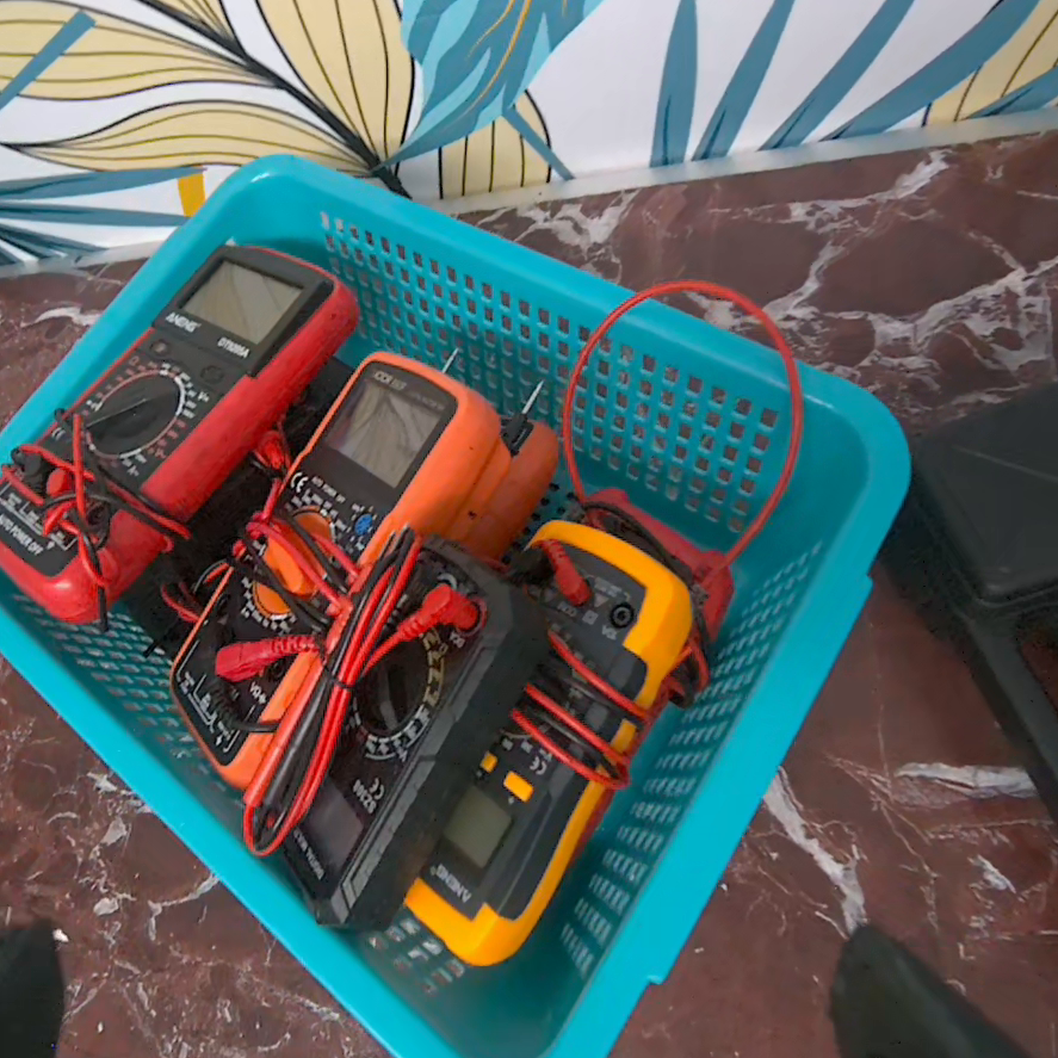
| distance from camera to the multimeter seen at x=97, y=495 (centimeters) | 32.4 |
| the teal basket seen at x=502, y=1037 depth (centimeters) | 25.9 |
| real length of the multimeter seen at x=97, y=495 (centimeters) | 18.4 |
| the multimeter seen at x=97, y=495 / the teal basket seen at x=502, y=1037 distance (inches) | 9.3 |
